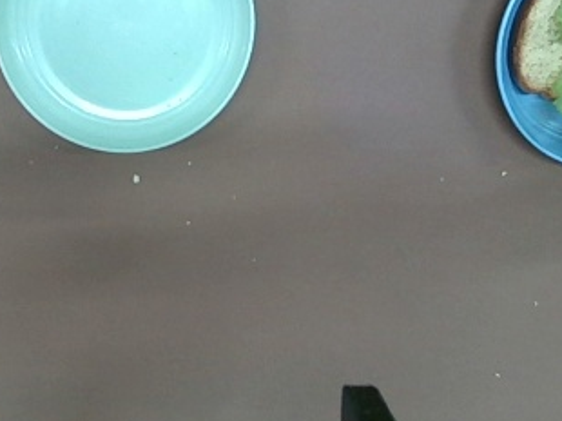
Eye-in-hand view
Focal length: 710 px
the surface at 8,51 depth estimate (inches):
19.7
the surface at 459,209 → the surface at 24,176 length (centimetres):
37.1
